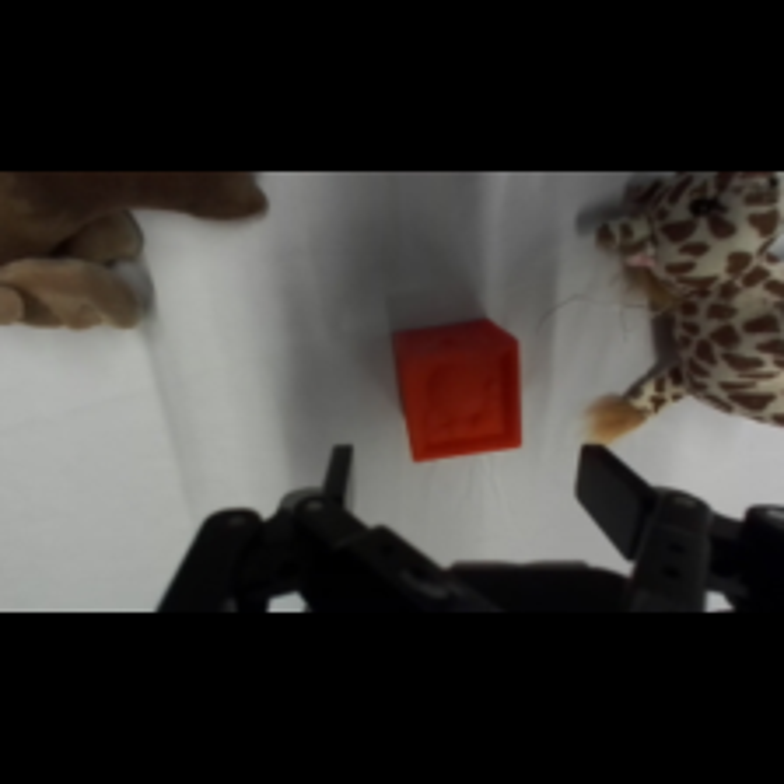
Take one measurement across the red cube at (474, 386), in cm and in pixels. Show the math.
Real span ≈ 5.7 cm
Opposite edges: (399, 397), (521, 380)
Span in pixels = √((521 - 399)² + (397 - 380)²) = 123 px
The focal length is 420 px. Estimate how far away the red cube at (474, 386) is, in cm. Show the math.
Depth = focal length × real span / span in pixels = 420 × 5.7 / 123 = 19.5 cm
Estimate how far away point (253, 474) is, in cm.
27.2
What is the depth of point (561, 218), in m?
0.225
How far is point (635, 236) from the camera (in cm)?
20.0
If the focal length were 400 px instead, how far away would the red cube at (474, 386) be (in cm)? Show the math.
Depth = focal length × real span / span in pixels = 400 × 5.7 / 123 = 18.5 cm
